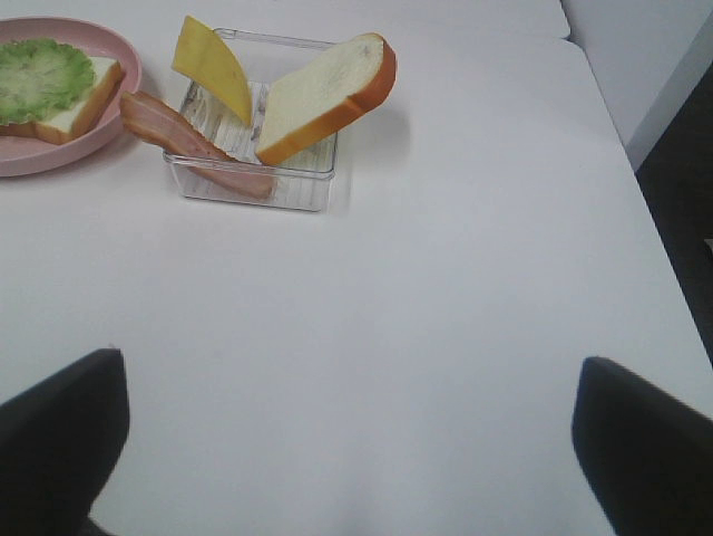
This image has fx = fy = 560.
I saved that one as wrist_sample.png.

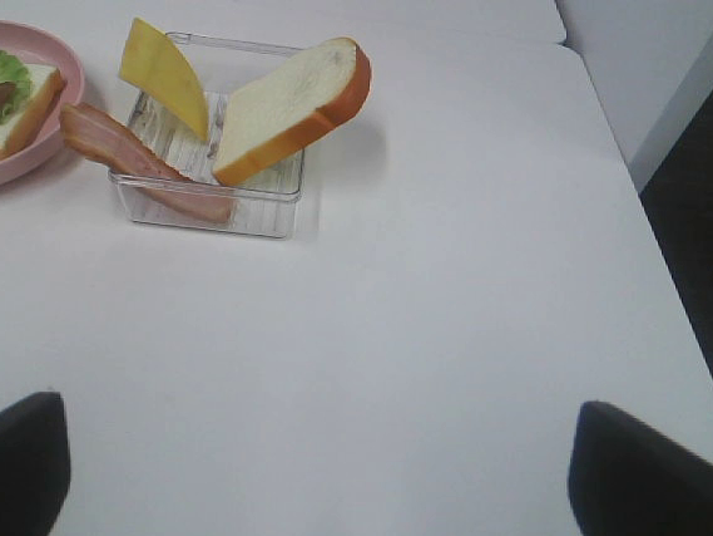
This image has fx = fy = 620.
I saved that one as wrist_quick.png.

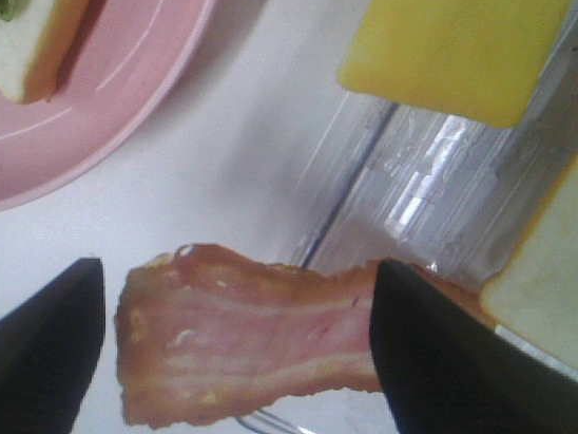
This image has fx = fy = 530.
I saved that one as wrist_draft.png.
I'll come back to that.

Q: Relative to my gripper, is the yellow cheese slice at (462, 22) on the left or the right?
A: right
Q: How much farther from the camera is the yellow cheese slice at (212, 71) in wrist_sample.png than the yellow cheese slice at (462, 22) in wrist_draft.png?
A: 374 millimetres
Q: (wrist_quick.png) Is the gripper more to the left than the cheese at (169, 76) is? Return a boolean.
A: false
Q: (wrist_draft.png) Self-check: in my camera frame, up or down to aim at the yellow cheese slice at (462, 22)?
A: up
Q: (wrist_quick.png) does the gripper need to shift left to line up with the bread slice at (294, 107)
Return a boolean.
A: true
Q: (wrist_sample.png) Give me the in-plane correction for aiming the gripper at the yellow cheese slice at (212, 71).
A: 118 millimetres left and 42 millimetres up
